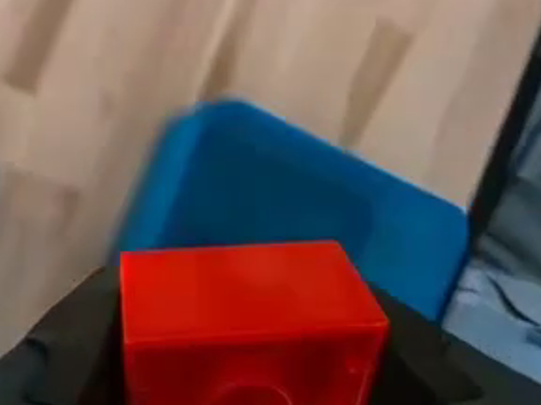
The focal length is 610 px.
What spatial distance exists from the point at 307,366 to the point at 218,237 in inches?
11.84

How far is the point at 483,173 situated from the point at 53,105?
316mm

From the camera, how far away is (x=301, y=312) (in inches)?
3.16

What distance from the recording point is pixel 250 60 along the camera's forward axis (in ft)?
1.206

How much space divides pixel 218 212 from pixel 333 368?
0.297 metres

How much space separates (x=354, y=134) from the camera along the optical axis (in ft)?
1.355

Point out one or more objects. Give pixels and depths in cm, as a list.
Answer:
- red block (250, 381): 7.8 cm

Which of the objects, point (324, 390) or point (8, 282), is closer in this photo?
point (324, 390)

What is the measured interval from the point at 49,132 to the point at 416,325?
0.902 ft

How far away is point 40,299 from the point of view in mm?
331

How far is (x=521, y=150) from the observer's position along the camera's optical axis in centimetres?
48.6

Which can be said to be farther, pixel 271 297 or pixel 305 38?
pixel 305 38

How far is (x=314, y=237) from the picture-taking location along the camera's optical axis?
413 millimetres

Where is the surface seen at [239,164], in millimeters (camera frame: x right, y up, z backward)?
(-20, 24, -376)

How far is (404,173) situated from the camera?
441 mm

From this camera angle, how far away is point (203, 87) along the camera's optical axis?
1.166ft

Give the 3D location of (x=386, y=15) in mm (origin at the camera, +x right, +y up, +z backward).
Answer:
(73, 121, -409)

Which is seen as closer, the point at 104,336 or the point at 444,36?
the point at 104,336
